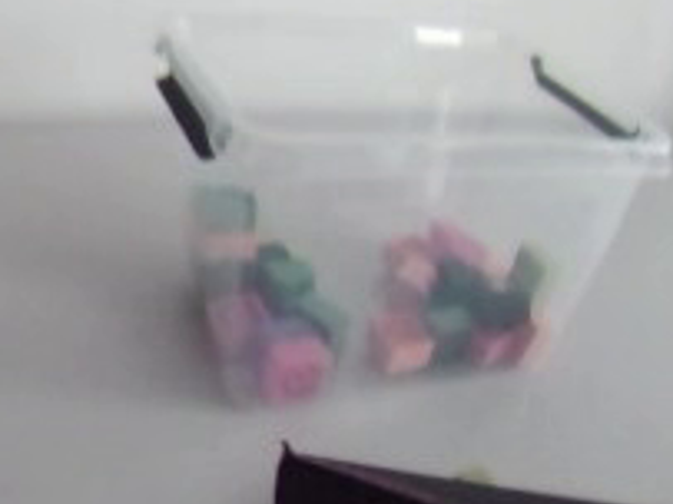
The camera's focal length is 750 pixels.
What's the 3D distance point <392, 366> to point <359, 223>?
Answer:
12.3 centimeters
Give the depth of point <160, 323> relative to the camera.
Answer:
47.5 centimeters
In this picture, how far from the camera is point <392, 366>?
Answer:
45.1 centimeters
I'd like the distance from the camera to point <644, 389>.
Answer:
52.3 centimeters
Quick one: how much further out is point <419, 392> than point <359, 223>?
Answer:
11.1 centimeters
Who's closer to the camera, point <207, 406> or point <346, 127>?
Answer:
Point <207, 406>
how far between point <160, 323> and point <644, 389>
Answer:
35.7 centimeters
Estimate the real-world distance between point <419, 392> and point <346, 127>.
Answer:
18.6 centimeters
